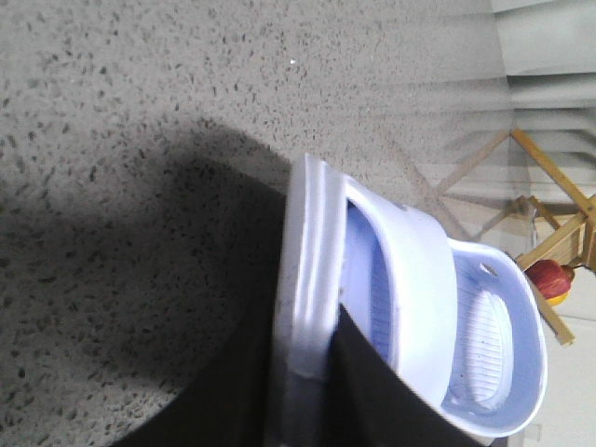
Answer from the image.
How much farther from the camera is the surface at x=540, y=143 than the surface at x=156, y=143?
[A] 34.7 inches [B] 65.7 inches

[A]

So how far away from us is the surface at x=282, y=144 in this picture?
[A] 8.2 inches [B] 17.6 inches

[A]

Which one is more in the foreground, the surface at x=161, y=320 or the surface at x=295, y=393?
[A] the surface at x=161, y=320 [B] the surface at x=295, y=393

[B]

What's the 3D distance the surface at x=161, y=320 to the surface at x=540, y=143?
[A] 41.9 inches [B] 19.4 inches

[A]

Is it more than 5 inches from the camera to the surface at x=218, y=274?
[A] Yes [B] No

[A]

how far the surface at x=218, y=274 from the surface at x=282, y=144
[A] 5.5 inches [B] 2.6 inches

[B]

what is distance of the surface at x=202, y=327 to the camera
[A] 1.9 inches [B] 6.8 inches [C] 3.6 inches [D] 13.0 inches

[B]

If I drew a straight line from the surface at x=202, y=327 to the surface at x=295, y=393, how long would it be?
[A] 0.8 inches [B] 3.5 inches [C] 1.6 inches

[B]

